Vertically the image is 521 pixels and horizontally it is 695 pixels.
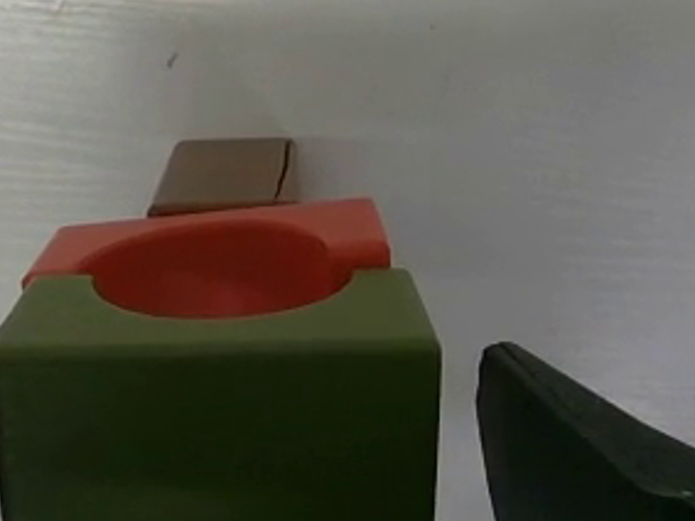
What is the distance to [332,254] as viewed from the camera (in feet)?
0.492

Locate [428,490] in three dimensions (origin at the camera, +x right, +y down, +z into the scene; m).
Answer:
(0.011, 0.031, 0.131)

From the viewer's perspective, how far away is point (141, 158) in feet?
0.765

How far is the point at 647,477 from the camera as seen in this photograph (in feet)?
0.308

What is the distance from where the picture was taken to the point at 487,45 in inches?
9.11

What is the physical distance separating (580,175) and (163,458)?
0.151 metres

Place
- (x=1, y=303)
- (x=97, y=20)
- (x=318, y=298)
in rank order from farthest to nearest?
(x=1, y=303)
(x=97, y=20)
(x=318, y=298)

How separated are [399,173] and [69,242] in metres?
0.100

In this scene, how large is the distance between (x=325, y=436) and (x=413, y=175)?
4.84 inches

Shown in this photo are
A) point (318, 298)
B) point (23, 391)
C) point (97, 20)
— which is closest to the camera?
point (23, 391)

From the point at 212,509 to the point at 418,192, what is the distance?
0.129 metres

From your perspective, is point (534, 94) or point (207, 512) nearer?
point (207, 512)

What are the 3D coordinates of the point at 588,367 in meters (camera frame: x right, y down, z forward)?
(0.063, 0.028, 0.261)

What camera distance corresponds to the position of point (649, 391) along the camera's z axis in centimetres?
26.4

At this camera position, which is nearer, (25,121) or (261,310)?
(261,310)

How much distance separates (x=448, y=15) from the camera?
0.749 feet

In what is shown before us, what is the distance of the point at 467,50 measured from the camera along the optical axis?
231mm

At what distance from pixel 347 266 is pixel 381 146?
3.66 inches

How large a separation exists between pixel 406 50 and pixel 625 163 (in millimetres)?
61

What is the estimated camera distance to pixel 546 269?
25.1 centimetres

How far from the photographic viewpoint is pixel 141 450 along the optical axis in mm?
125

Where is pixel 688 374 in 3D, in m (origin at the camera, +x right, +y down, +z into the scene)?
(0.089, 0.030, 0.264)
